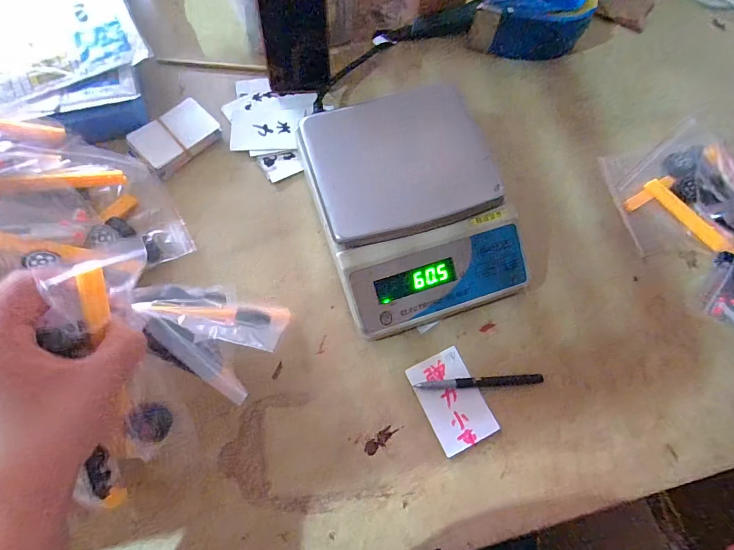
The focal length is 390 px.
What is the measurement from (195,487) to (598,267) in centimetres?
47.6

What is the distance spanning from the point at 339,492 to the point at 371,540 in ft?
0.158

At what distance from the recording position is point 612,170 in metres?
0.477

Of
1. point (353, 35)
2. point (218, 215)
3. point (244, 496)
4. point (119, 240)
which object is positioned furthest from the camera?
point (353, 35)

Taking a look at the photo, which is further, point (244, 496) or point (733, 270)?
point (733, 270)

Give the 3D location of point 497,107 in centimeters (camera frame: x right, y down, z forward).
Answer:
(17.7, -22.7, 52.6)

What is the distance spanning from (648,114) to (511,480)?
497mm

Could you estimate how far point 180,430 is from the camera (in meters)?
0.362

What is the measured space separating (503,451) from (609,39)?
58.5 centimetres

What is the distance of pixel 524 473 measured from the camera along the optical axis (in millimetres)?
372

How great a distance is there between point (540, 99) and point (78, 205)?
1.863 feet

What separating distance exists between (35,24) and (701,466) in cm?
86.9

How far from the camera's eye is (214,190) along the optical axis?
1.507ft

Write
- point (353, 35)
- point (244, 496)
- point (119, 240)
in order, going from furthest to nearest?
point (353, 35)
point (119, 240)
point (244, 496)

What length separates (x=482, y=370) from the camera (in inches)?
15.96

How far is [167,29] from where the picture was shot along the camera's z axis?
0.544 metres

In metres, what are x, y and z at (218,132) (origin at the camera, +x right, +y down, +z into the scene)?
(-0.179, -0.172, 0.470)

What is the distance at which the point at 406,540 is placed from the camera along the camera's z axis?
348 mm

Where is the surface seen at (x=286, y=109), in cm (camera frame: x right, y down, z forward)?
(-10.3, -21.2, 49.7)

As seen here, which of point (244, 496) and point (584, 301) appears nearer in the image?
point (244, 496)

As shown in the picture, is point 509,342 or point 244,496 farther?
point 509,342

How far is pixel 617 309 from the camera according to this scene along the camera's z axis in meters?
0.435

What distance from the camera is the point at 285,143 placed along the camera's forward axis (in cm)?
47.8
